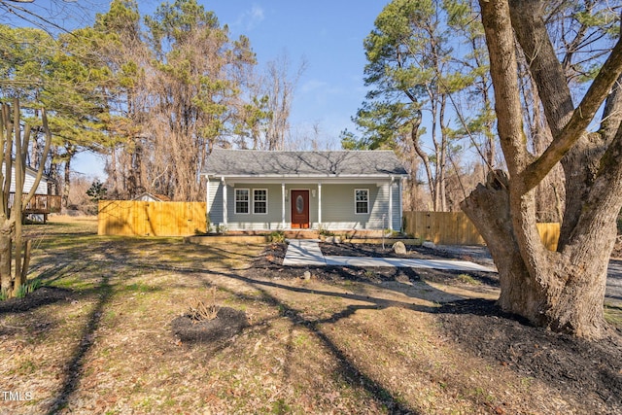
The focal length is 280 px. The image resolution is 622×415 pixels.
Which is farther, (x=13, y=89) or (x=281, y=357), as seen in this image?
(x=13, y=89)

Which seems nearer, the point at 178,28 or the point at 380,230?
the point at 380,230

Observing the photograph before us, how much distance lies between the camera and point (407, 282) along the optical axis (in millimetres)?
6168

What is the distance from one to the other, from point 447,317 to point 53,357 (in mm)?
4567

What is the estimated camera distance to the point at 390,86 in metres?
17.5

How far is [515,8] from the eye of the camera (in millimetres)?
3475

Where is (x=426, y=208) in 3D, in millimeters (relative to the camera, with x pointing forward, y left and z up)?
(30219, -12274, -104)

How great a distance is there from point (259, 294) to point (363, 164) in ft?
34.8

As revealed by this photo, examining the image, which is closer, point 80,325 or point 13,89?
point 80,325

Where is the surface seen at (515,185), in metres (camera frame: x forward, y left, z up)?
(2.94, -2.12, 0.23)

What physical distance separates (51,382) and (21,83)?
296 inches

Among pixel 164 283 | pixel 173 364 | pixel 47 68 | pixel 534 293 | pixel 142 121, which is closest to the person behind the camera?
pixel 173 364

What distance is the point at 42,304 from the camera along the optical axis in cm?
392

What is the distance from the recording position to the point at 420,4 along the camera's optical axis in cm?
1555

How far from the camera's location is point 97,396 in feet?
7.56

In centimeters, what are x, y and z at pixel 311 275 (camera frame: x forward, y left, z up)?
(640, -1, -154)

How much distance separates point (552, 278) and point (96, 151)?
2311cm

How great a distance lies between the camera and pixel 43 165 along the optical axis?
4273mm

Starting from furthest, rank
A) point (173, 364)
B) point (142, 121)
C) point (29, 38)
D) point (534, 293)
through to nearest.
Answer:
point (142, 121)
point (29, 38)
point (534, 293)
point (173, 364)

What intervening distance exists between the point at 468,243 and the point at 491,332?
39.3ft

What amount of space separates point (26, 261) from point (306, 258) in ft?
19.1

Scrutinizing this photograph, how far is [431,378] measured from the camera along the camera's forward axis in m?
2.68

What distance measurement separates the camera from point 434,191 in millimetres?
20156
